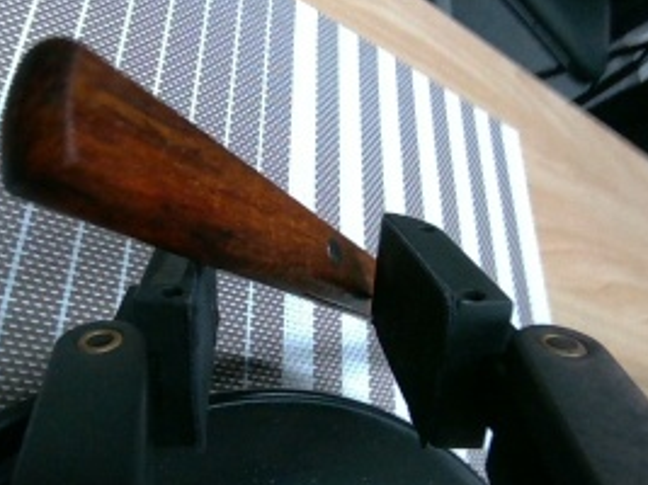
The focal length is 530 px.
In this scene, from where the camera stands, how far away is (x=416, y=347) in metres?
0.09

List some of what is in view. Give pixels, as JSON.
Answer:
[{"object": "wooden-handled utensil", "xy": [185, 197]}]

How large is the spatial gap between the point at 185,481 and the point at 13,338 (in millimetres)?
51

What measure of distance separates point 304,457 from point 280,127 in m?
0.11

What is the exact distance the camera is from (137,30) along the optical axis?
0.508 feet

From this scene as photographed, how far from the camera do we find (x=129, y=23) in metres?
0.15

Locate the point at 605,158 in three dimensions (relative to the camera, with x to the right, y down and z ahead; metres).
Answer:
(0.181, -0.054, 0.369)

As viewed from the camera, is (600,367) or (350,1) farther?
(350,1)

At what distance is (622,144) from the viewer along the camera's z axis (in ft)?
1.31

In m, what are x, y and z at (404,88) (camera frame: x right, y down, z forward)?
(0.035, -0.069, 0.241)

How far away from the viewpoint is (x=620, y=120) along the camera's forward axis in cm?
133.7

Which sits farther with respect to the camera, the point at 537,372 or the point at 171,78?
the point at 171,78

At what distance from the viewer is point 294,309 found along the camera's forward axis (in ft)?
0.53

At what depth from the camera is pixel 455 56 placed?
28.4 centimetres

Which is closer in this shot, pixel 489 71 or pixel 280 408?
pixel 280 408

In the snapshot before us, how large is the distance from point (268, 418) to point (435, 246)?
0.177 feet

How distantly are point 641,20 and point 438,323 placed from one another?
2.23m

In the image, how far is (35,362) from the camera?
10.9 cm
